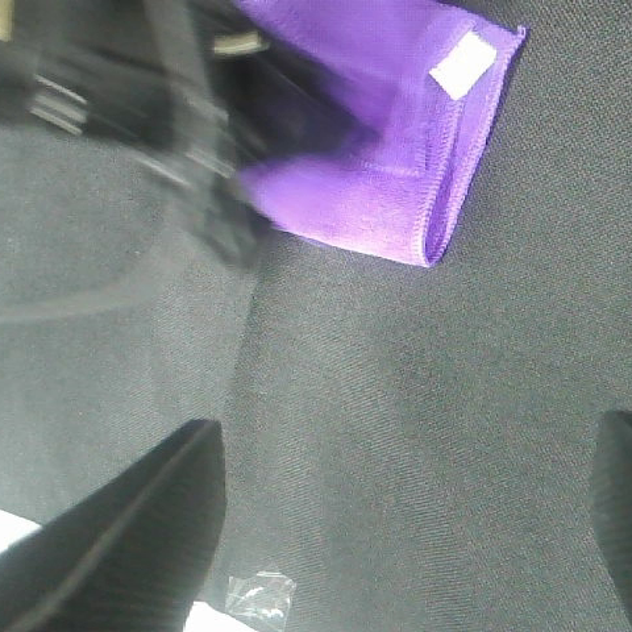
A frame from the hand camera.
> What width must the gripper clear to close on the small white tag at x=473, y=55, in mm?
18 mm
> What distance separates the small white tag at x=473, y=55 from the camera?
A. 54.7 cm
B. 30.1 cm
B. 30.1 cm
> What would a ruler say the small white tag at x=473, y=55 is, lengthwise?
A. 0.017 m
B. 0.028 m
B. 0.028 m
